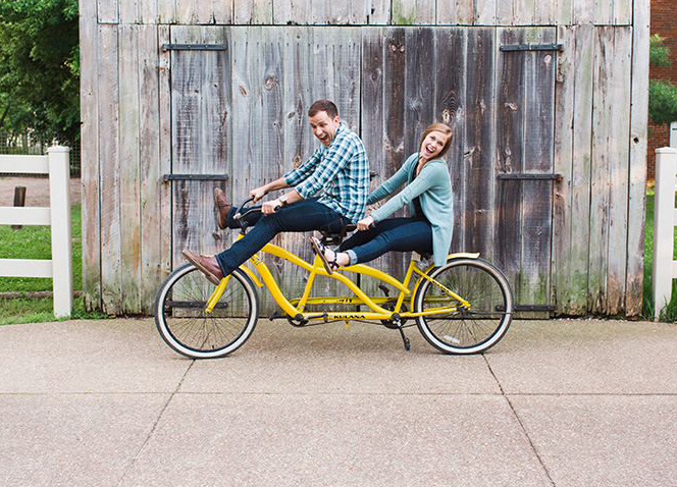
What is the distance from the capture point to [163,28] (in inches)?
250

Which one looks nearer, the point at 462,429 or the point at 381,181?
the point at 462,429

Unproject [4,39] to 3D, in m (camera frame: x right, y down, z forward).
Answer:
(-9.98, -6.12, 23.13)

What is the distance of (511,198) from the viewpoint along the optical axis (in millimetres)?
6418

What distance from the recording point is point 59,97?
23.5m

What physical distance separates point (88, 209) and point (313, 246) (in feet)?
7.62

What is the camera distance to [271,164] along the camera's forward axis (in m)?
6.43

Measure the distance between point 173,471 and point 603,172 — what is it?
4443 millimetres

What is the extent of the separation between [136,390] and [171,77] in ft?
9.26

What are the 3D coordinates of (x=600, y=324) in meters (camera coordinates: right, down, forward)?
(2.18, 0.67, 6.36)

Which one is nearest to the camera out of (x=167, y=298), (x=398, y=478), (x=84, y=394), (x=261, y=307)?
(x=398, y=478)

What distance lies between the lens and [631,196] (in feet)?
21.1

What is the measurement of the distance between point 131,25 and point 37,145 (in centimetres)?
3222

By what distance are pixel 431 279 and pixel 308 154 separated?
5.49ft

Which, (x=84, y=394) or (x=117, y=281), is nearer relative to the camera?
(x=84, y=394)

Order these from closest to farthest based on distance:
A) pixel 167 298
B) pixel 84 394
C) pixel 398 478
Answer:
pixel 398 478 → pixel 84 394 → pixel 167 298

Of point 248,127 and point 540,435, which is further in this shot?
point 248,127

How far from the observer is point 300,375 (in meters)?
5.00

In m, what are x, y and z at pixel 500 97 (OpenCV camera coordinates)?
(1.35, -1.22, 6.34)

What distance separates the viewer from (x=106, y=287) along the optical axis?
658 centimetres

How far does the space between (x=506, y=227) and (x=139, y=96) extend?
326 centimetres

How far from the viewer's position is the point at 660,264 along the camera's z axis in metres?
6.42

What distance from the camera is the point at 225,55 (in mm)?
6366
